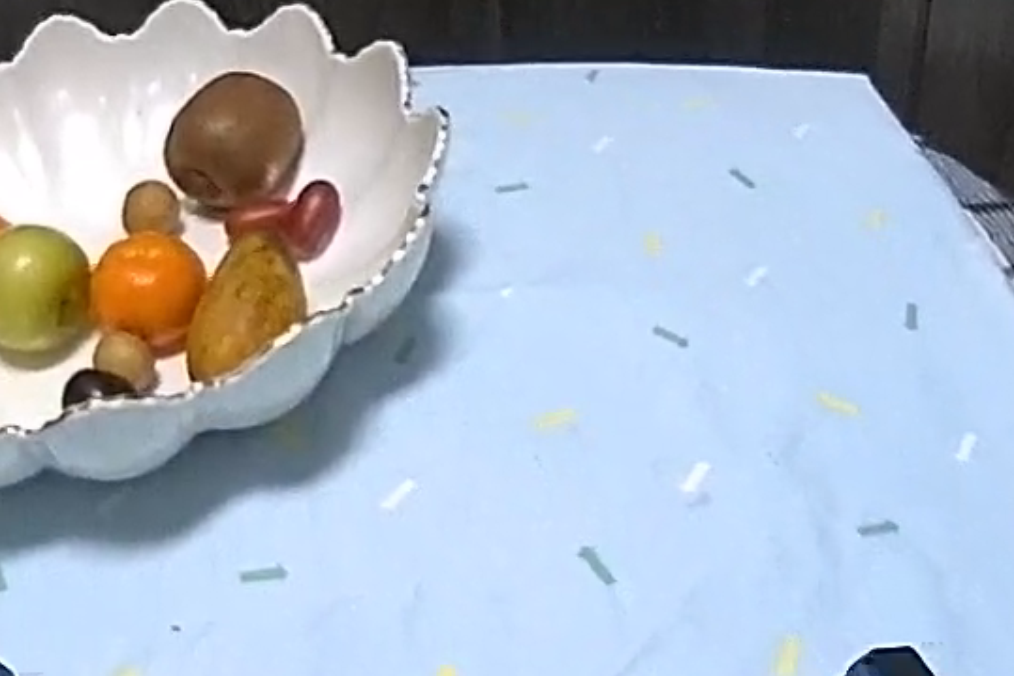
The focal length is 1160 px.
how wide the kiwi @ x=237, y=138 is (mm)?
54
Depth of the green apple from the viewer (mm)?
404
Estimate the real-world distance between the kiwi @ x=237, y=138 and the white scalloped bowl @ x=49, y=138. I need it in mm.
112
